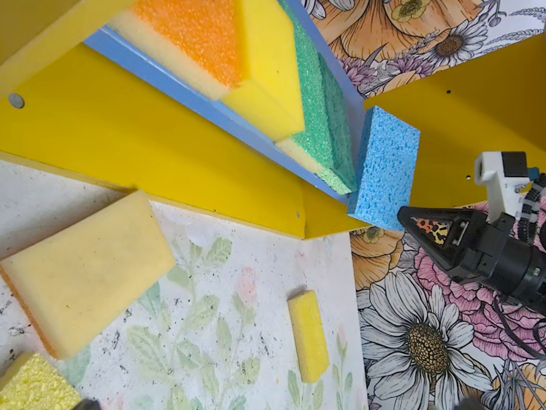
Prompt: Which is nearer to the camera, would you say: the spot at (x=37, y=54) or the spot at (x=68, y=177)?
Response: Should be the spot at (x=37, y=54).

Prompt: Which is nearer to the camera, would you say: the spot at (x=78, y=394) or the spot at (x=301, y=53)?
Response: Should be the spot at (x=78, y=394).

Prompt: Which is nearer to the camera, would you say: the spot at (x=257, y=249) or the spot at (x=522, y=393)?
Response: Should be the spot at (x=257, y=249).

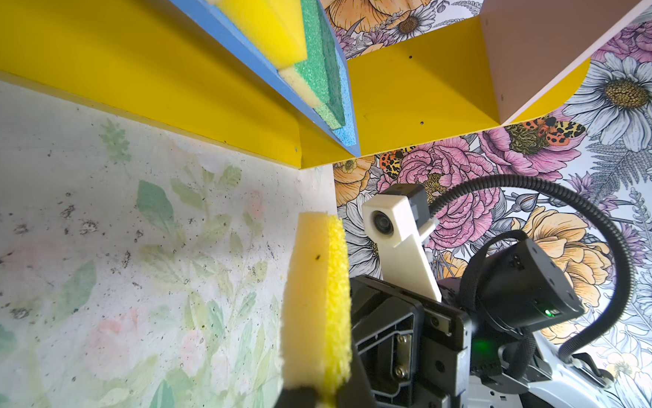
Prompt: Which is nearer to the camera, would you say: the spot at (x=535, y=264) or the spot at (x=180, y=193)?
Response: Should be the spot at (x=535, y=264).

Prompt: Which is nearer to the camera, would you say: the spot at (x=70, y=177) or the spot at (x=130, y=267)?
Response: Should be the spot at (x=70, y=177).

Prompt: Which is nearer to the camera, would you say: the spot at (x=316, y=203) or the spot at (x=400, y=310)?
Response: Should be the spot at (x=400, y=310).

